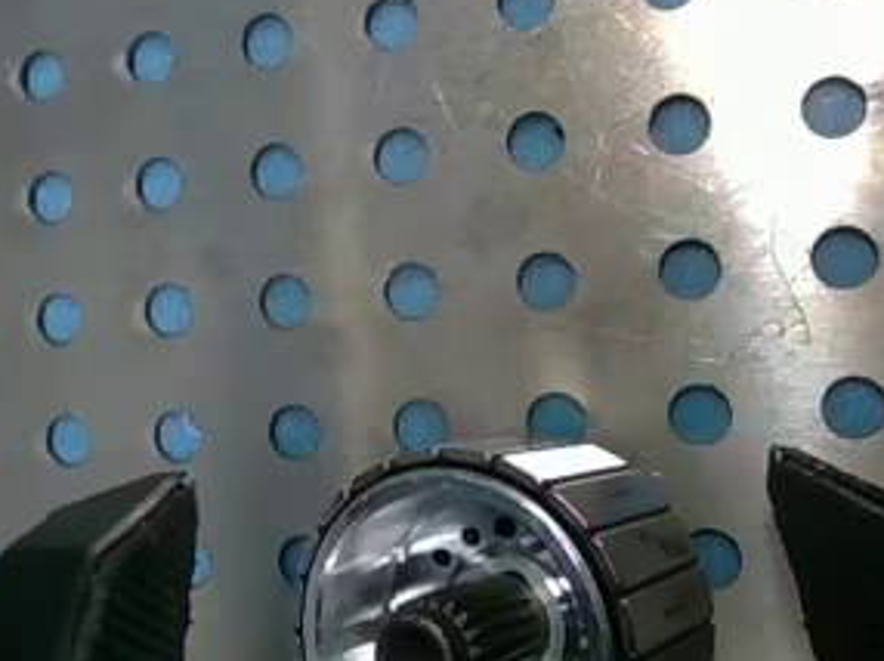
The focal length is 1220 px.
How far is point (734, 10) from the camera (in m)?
0.130
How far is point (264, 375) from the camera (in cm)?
14.9
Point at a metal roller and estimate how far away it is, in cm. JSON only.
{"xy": [502, 634], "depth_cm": 11.2}
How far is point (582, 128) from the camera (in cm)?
13.5
